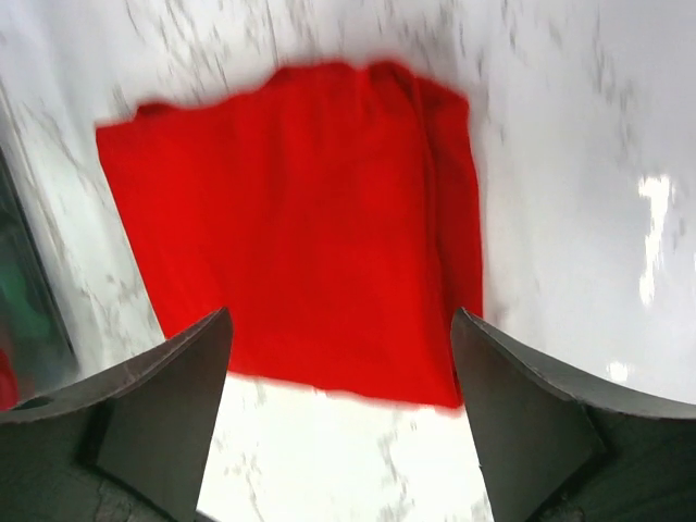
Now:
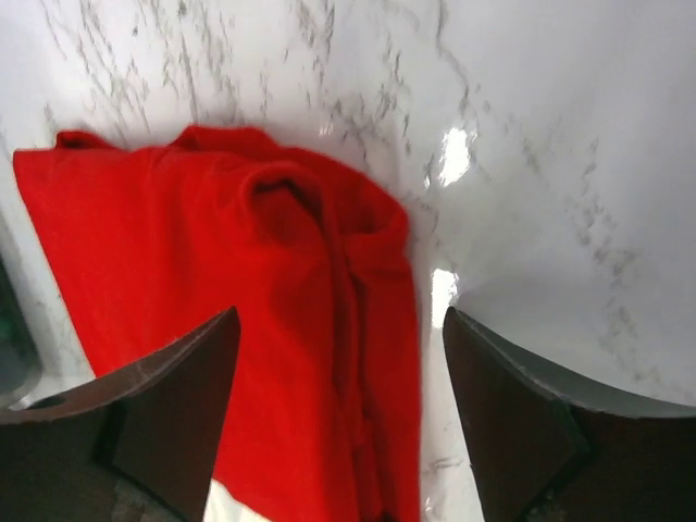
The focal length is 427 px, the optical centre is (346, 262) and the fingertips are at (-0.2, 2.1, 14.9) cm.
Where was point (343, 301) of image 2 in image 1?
[427, 164]
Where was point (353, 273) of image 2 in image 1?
[432, 143]
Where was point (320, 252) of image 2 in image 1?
[413, 124]
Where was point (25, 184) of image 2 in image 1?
[107, 154]
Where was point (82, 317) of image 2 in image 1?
[156, 276]
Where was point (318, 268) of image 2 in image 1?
[413, 134]
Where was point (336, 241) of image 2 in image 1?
[421, 118]
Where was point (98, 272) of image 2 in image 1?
[181, 216]
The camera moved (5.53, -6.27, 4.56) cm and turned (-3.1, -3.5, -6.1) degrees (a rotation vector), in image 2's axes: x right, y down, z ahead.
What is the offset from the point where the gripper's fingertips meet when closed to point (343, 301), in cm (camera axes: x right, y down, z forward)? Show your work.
Same point in image 1: (427, 164)
Lens distortion: small
Without the rotation = (427, 164) rotated by (3.1, 3.5, 6.1) degrees = (467, 149)
Disparity in y = 149 − 301 = -152 px
Pixels from centre = 149 − 262 = -113 px
Depth = (focal length × move down − pixels from centre × move ahead) / disparity = (427 × (-6.27) − (-113) × 4.56) / (-152) = (-2677.29 − (-515.28)) / (-152) = -2162.01 / (-152) = 14.2 cm
Right of the camera = (x − centre x) × depth / focal length = (343 − 346) × 14.2 / 427 = -0.1 cm
Down from the camera = (y − centre y) × depth / focal length = (301 − 262) × 14.2 / 427 = 1.3 cm
Offset = (right, down, depth) − fingertips = (-0.1, 1.3, 14.2) − (-0.2, 2.1, 14.9) = (0.1, -0.8, -0.7) cm
Between the fingers? maybe
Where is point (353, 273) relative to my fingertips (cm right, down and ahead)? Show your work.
Same point in image 1: (432, 143)
Lens distortion: small
Without the rotation = (432, 143) rotated by (3.1, 3.5, 6.1) degrees = (475, 127)
Disparity in y = 127 − 273 = -146 px
Pixels from centre = 127 − 262 = -135 px
Depth = (focal length × move down − pixels from centre × move ahead) / disparity = (427 × (-6.27) − (-135) × 4.56) / (-146) = (-2677.29 − (-615.6)) / (-146) = -2061.69 / (-146) = 14.1 cm
Right of the camera = (x − centre x) × depth / focal length = (353 − 346) × 14.1 / 427 = 0.2 cm
Down from the camera = (y − centre y) × depth / focal length = (273 − 262) × 14.1 / 427 = 0.4 cm
Offset = (right, down, depth) − fingertips = (0.2, 0.4, 14.1) − (-0.2, 2.1, 14.9) = (0.4, -1.7, -0.8) cm
Between the fingers? maybe
